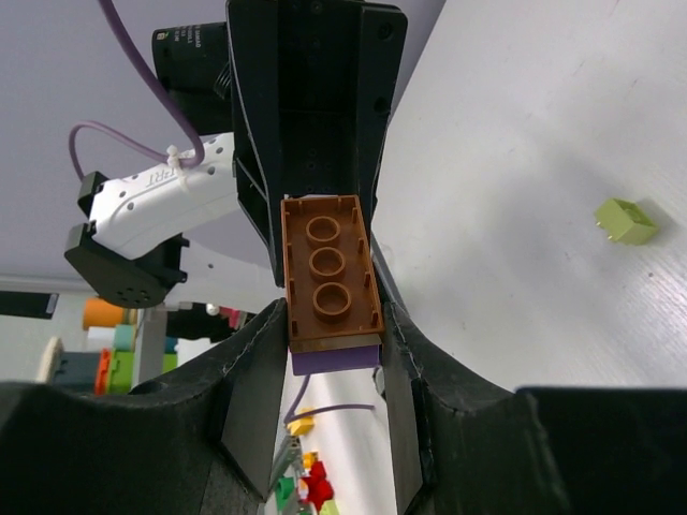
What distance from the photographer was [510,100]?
1.567 feet

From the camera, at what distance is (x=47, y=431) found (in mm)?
36

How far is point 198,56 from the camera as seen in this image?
0.840 feet

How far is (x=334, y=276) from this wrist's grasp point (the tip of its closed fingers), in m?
0.012

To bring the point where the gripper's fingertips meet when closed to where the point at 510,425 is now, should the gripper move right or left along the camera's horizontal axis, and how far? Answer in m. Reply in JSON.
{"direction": "right", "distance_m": 0.019}

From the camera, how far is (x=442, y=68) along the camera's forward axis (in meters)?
0.607

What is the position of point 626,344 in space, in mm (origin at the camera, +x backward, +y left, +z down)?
(-334, -219, 72)

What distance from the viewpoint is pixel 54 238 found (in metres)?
0.763

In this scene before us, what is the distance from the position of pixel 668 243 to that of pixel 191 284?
0.459m

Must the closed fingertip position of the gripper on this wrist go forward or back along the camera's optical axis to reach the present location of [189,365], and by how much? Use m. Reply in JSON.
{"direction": "back", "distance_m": 0.061}

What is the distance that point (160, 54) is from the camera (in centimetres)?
25.4

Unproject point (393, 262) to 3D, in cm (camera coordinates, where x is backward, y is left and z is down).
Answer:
(-67.9, -6.6, 1.1)

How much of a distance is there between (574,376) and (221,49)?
1.246 feet

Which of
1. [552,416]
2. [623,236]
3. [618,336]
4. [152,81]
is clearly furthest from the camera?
[618,336]

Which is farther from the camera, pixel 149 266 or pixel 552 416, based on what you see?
pixel 149 266

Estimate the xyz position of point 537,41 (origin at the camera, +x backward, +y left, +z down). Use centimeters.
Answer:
(-44.9, -19.9, -23.0)

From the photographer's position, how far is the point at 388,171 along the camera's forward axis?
72.4cm

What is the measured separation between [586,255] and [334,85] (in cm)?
29.0

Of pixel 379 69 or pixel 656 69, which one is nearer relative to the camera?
pixel 379 69

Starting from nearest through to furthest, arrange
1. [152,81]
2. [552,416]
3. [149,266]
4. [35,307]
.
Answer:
[552,416]
[152,81]
[149,266]
[35,307]

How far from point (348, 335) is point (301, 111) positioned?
0.117 m

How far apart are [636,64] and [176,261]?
0.479 m

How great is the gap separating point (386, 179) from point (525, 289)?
35.6 cm

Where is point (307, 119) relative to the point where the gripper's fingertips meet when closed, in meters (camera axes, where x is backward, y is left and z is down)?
(-0.057, 0.016, -0.085)

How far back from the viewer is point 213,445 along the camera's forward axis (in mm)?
68

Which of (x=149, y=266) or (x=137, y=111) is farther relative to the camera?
(x=137, y=111)

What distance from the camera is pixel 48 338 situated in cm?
245.4
